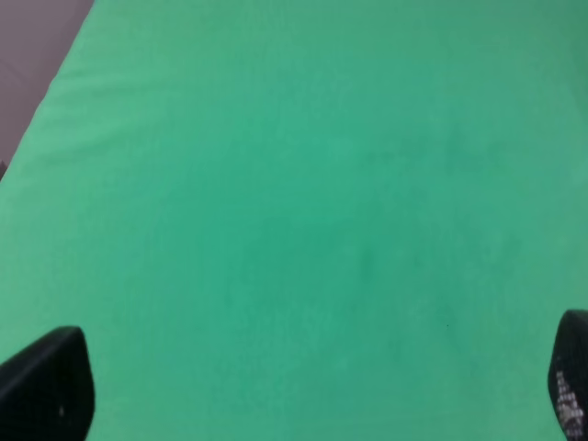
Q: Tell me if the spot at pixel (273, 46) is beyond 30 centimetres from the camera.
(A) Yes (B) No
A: A
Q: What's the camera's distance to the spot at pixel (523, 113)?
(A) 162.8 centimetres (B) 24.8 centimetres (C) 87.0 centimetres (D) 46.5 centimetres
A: D
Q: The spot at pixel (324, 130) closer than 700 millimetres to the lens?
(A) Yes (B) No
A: A
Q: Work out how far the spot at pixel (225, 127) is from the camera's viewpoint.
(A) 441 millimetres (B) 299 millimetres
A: A
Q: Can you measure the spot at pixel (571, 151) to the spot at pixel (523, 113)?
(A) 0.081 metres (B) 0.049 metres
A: B
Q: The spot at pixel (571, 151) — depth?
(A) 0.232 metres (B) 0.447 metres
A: B
